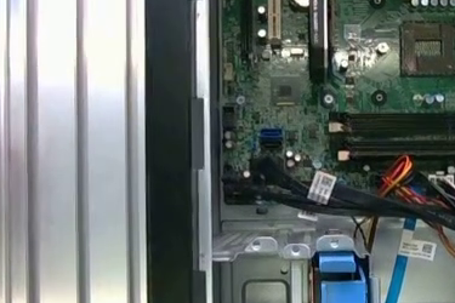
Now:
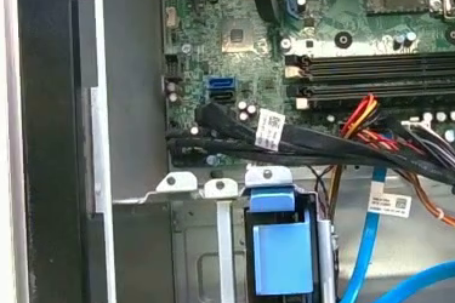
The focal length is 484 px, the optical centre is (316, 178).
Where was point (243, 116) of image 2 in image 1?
[289, 164]
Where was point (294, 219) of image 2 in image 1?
[351, 277]
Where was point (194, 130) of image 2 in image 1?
[246, 173]
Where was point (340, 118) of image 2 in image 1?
[375, 168]
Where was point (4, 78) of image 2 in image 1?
[74, 116]
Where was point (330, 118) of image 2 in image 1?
[366, 167]
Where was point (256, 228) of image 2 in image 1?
[324, 284]
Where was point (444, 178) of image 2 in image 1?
out of view
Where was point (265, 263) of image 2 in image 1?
out of view
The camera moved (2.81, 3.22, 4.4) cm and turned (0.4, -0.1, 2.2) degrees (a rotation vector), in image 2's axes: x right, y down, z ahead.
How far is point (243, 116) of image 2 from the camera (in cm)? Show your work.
Same point in image 1: (289, 164)
Lens distortion: small
With the camera's turn undone = (289, 164) rotated by (-0.4, 0.1, -2.2) degrees = (289, 168)
Disparity in y = 168 - 116 = 52 px
Pixels from centre = 168 - 178 = -10 px
Depth = (focal length * move down - pixels from centre * move ahead) / disparity = (484 * 3.22 - (-10) * 4.4) / 52 = (1558.48 - (-44)) / 52 = 1602.48 / 52 = 30.8 cm
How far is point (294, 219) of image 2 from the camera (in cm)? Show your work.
Same point in image 1: (351, 277)
Lens distortion: small
With the camera's turn undone = (351, 277) rotated by (-0.4, 0.1, -2.2) degrees = (356, 279)
Disparity in x = 356 - 294 = 62 px
Pixels from centre = 356 - 316 = 40 px
Depth = (focal length * move right - pixels from centre * move ahead) / disparity = (484 * 2.81 - 40 * 4.4) / 62 = (1360.04 - 176) / 62 = 1184.04 / 62 = 19.1 cm
